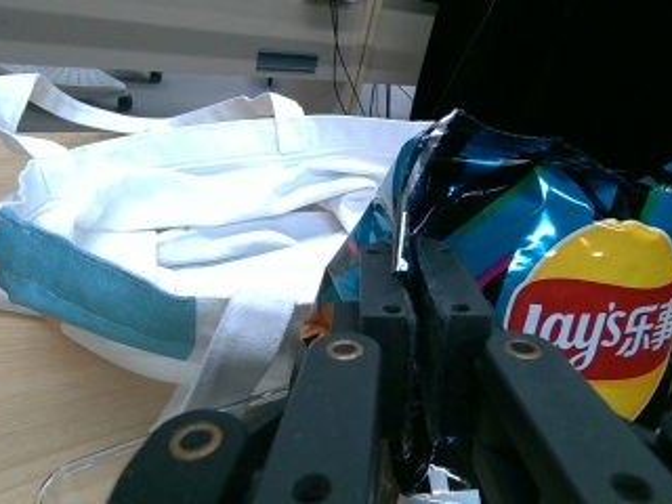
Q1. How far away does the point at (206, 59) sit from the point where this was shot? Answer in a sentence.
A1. I'd estimate 140.1 cm.

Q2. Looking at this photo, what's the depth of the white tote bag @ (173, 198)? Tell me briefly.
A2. About 34.4 cm from the camera.

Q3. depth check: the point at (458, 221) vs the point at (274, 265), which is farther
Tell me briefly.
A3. The point at (274, 265).

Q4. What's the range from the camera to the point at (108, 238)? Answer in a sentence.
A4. It's about 31.5 cm away.

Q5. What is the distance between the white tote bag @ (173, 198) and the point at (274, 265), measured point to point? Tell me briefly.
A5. 8.9 cm or so.

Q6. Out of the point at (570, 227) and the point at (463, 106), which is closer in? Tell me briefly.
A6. Looks like the point at (570, 227).

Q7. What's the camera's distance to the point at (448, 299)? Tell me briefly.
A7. Depth: 8.2 cm.

